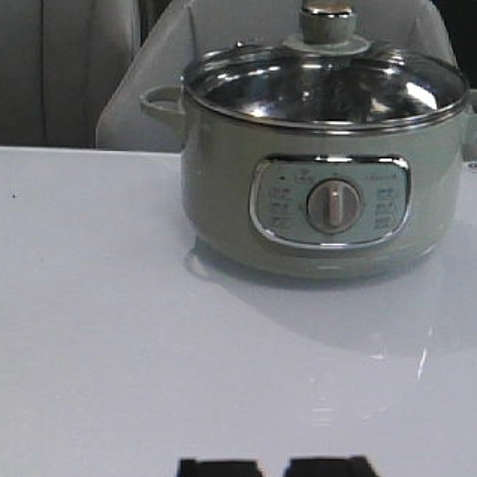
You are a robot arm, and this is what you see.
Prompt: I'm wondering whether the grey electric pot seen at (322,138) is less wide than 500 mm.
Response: Yes

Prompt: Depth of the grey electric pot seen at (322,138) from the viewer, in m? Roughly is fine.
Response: 0.53 m

